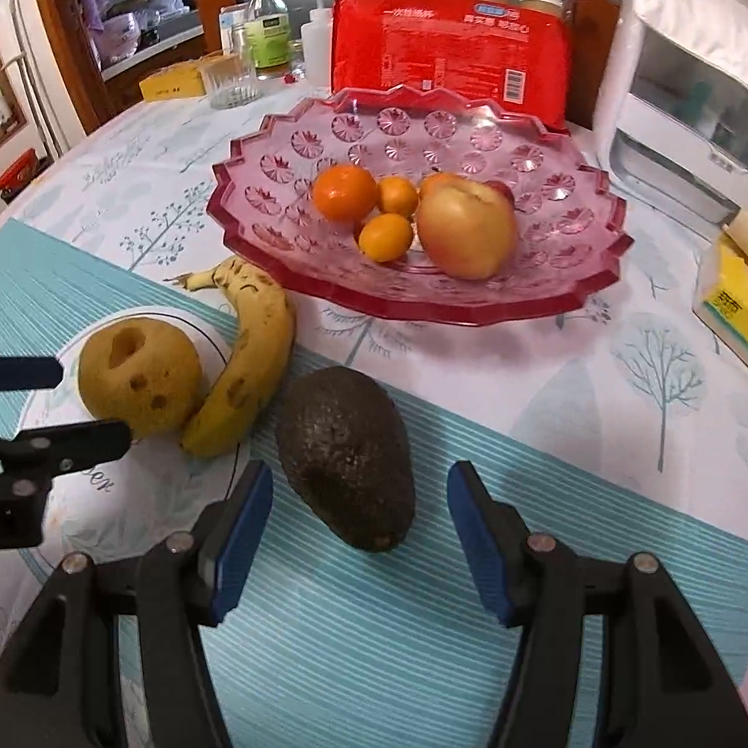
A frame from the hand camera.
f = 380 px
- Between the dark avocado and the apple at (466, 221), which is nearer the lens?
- The dark avocado is nearer the lens.
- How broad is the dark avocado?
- The dark avocado: about 5 centimetres.
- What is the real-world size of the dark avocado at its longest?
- Around 8 centimetres long.
